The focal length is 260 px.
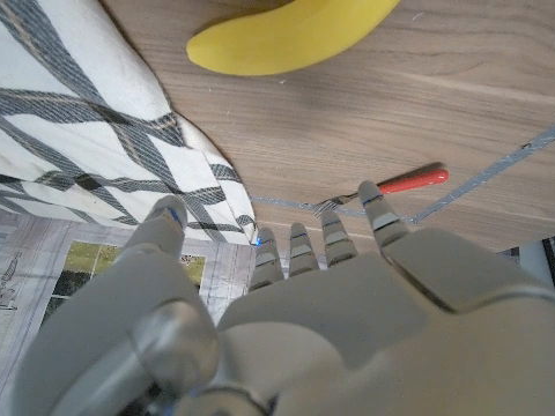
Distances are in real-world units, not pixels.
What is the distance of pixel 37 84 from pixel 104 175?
0.549ft

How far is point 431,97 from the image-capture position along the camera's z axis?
8.64 inches

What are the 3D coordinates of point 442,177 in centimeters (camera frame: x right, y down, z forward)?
(18.2, -3.1, 29.4)

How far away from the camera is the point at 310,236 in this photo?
55.5 cm

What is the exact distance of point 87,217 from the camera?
1.993 feet

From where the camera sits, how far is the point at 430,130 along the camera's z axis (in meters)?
0.252

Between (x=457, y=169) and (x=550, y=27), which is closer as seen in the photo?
(x=550, y=27)

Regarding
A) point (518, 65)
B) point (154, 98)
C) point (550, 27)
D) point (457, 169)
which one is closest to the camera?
point (550, 27)

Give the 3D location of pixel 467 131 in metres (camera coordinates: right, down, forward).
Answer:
(0.176, -0.066, 0.248)

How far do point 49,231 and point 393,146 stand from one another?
0.809 meters

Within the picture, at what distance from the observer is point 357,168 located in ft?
1.049

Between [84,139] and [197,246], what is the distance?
0.387 m

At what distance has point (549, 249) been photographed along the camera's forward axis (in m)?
1.288

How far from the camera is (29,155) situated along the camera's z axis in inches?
14.41

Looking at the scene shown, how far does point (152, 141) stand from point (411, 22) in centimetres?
27.8

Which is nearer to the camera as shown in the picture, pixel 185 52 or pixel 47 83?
pixel 185 52

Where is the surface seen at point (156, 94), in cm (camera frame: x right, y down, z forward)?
(-10.8, -9.3, 22.9)

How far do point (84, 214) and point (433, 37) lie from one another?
27.53 inches

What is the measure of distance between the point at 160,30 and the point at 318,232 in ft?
1.366

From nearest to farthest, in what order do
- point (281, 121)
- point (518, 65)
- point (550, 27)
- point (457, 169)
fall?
1. point (550, 27)
2. point (518, 65)
3. point (281, 121)
4. point (457, 169)

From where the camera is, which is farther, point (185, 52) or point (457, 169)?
point (457, 169)

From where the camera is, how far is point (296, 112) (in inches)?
9.77

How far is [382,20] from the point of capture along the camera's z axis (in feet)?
0.514
